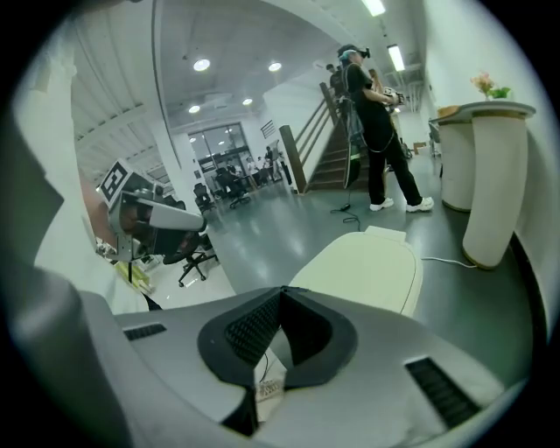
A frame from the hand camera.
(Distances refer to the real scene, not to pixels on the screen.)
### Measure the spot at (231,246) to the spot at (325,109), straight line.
A straight line from the spot at (231,246) to the spot at (325,109) would be 13.2 feet long.

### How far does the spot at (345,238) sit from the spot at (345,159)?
The Euclidean distance from the spot at (345,159) to the spot at (345,238) measures 8.2 feet.

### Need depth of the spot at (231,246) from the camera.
The distance from the camera to the spot at (231,246) is 5.0 feet.

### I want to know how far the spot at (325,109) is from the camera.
The distance from the camera to the spot at (325,109) is 9.4 feet.

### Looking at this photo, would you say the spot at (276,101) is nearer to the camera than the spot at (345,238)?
No

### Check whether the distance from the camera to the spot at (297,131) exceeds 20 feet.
No

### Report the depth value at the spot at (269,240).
The picture puts the spot at (269,240) at a depth of 4.5 feet.

